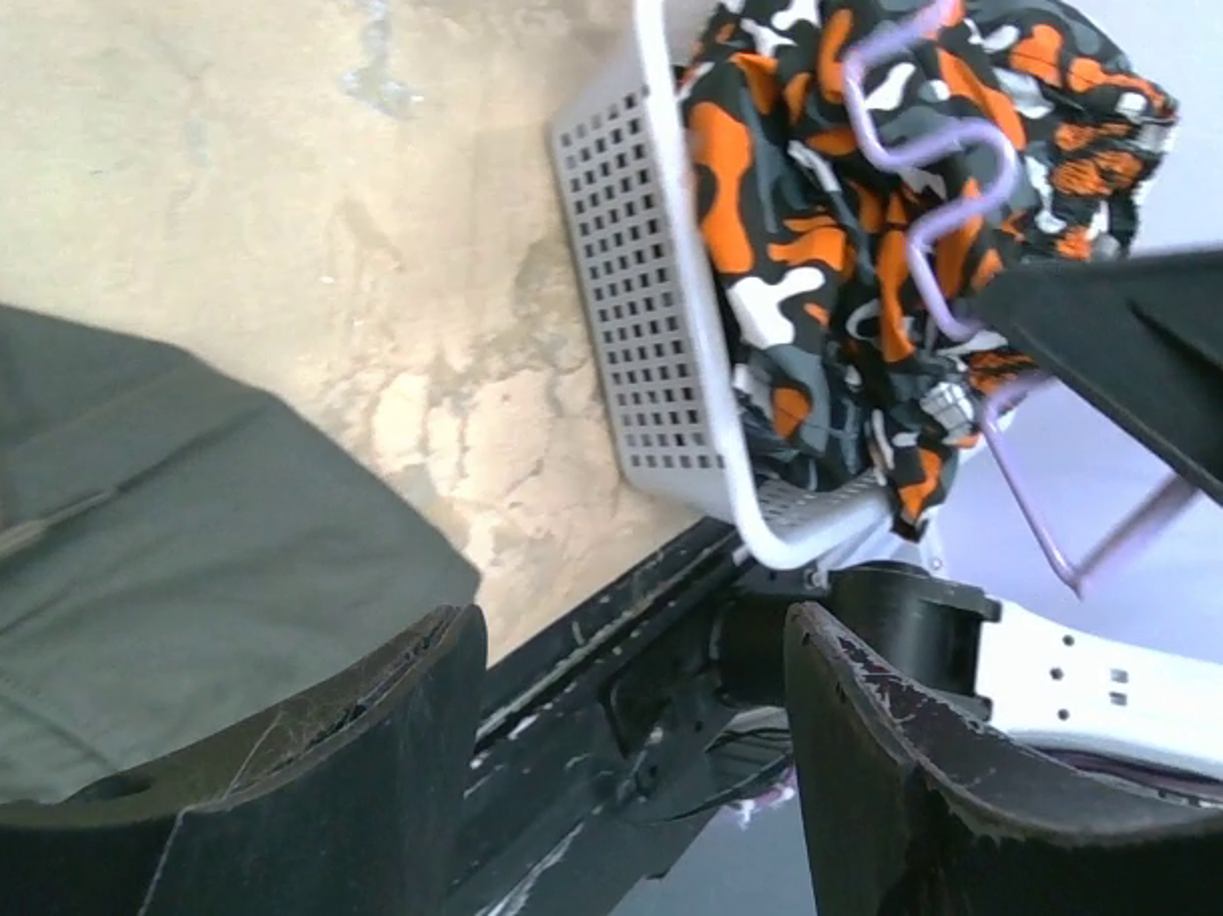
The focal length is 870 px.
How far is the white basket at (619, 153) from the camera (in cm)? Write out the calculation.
Actual size ≈ 22.7 cm
Edge pixels: (616, 53), (780, 566)
Apparent size = √((780 - 616)² + (566 - 53)²) = 539 px
Depth = focal length · actual size / apparent size = 870 · 22.7 / 539 = 36.6 cm
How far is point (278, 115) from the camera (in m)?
0.32
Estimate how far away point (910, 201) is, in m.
0.36
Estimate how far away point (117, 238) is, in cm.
27.9
